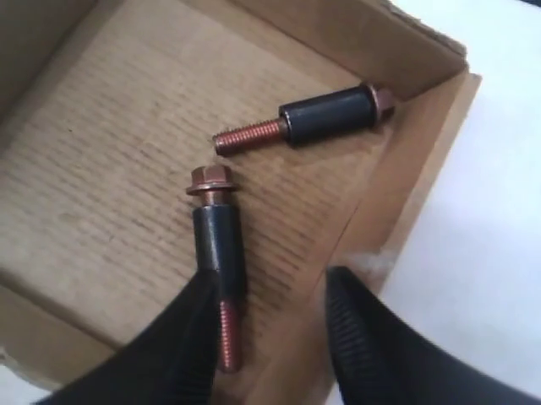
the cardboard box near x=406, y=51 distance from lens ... 15.8 centimetres.
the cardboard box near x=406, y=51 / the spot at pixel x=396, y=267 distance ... 8.6 centimetres.
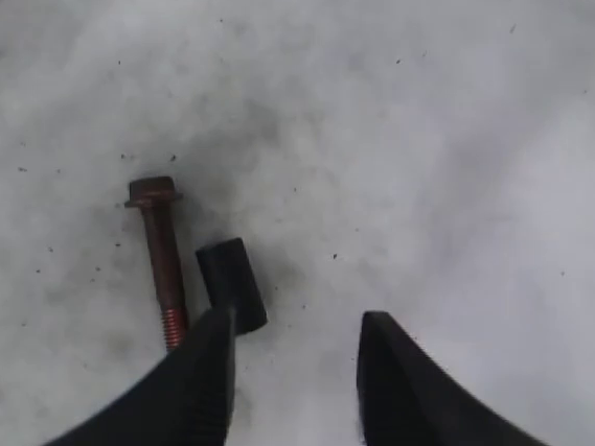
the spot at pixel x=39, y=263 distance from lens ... 18.0 centimetres.
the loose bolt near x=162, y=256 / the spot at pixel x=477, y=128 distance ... 15.1 centimetres.
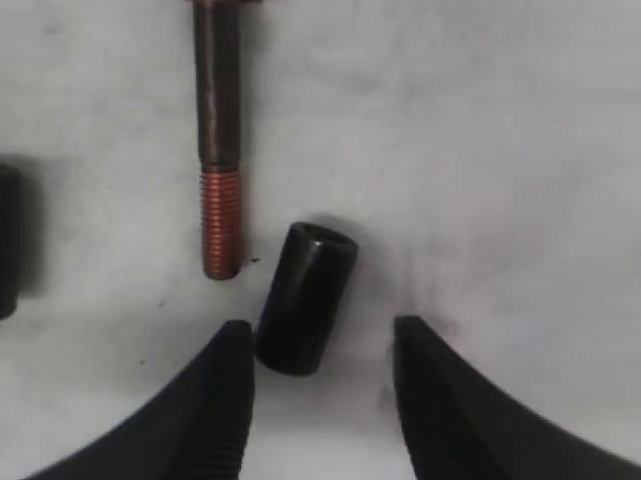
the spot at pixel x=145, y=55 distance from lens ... 11.2 centimetres.
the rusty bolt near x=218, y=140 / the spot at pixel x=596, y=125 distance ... 9.8 centimetres.
